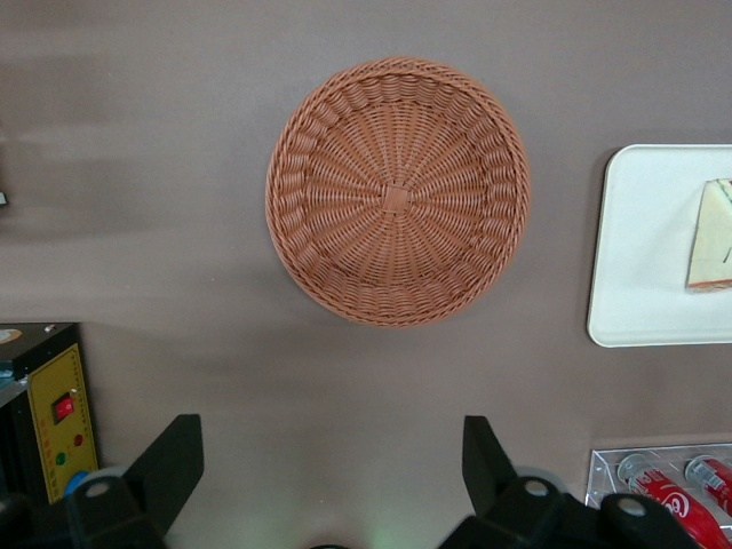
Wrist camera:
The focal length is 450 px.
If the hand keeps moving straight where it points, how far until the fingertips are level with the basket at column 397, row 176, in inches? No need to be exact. 15 in
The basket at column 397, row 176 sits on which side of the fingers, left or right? Right
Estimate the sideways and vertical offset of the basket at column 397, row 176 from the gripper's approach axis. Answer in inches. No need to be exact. 2 in right, 4 in up
